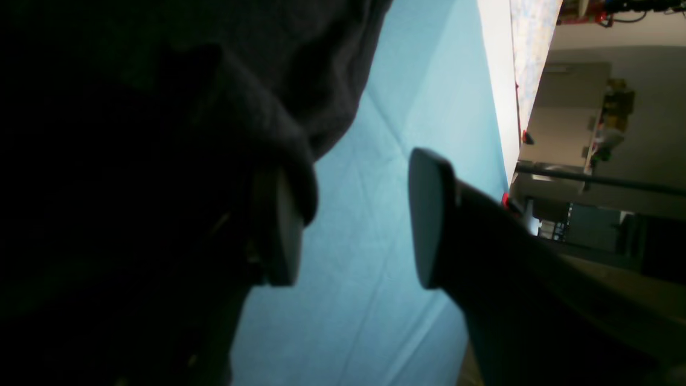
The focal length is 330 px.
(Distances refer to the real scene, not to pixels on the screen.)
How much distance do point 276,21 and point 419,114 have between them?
0.652 ft

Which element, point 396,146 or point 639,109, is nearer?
point 396,146

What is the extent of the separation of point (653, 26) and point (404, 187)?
12.812 ft

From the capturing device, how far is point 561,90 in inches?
132.84

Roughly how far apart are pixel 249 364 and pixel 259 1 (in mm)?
207

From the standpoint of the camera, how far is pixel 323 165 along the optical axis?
0.227m

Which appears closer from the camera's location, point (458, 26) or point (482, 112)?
point (458, 26)

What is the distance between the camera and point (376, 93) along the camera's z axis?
0.867 ft

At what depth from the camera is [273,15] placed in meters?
0.173

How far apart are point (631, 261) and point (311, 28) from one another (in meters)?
5.405

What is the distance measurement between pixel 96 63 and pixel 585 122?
4.114 m

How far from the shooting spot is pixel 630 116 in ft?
11.158

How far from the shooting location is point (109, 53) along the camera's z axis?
119mm

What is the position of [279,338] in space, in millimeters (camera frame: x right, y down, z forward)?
(-43, 98, 226)

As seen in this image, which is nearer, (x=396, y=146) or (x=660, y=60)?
(x=396, y=146)

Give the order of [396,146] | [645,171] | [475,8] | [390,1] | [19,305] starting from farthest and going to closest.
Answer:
[645,171], [475,8], [396,146], [390,1], [19,305]

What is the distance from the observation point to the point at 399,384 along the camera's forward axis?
434 mm

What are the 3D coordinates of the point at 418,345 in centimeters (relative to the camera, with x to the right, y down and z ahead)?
(10.6, 21.4, 46.5)

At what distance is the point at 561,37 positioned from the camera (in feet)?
10.364

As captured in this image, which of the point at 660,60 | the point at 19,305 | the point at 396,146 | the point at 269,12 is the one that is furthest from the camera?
the point at 660,60

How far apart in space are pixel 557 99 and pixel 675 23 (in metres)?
1.044

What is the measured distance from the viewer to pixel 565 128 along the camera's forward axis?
336.7 cm

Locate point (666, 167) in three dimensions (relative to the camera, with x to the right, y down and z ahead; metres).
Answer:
(3.701, -0.288, 3.615)
